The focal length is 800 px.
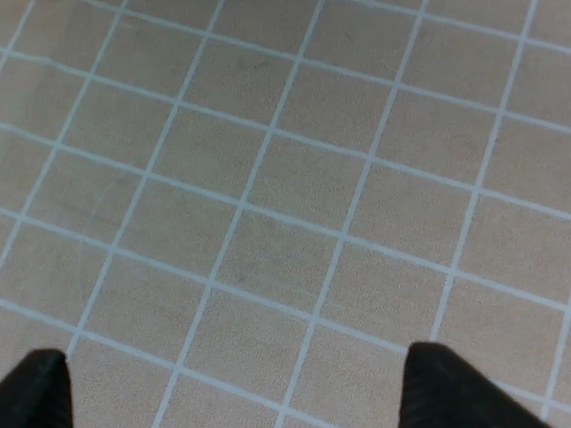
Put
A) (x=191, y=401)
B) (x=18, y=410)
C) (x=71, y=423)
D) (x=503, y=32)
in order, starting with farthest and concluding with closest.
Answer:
1. (x=503, y=32)
2. (x=191, y=401)
3. (x=71, y=423)
4. (x=18, y=410)

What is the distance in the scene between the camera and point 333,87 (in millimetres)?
377

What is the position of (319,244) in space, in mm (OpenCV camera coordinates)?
(15, 13, 355)

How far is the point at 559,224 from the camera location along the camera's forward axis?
0.354 metres

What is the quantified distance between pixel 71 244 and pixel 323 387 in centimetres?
12.9

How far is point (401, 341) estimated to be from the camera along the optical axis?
34.2cm

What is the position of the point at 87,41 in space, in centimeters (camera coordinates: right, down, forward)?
(-9.8, -8.7, 39.1)

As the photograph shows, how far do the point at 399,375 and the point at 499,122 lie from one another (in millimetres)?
122

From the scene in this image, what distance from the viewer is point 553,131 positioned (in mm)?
367

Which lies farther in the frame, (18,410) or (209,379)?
(209,379)

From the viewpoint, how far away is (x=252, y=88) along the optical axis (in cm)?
37.9

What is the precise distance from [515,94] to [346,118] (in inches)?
2.99

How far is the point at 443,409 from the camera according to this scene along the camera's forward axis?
100 mm

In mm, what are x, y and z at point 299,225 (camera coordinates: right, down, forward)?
(6, 5, 358)

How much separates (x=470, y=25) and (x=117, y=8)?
0.171 meters

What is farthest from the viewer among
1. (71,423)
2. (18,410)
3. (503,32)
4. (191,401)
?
(503,32)

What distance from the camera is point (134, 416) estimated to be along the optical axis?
0.335m

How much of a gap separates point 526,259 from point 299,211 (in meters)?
0.097

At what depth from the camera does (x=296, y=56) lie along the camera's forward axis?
1.258 feet

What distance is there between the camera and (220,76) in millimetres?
382

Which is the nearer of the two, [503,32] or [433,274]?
[433,274]

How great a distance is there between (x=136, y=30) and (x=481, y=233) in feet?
0.623

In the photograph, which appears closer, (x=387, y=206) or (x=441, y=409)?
(x=441, y=409)
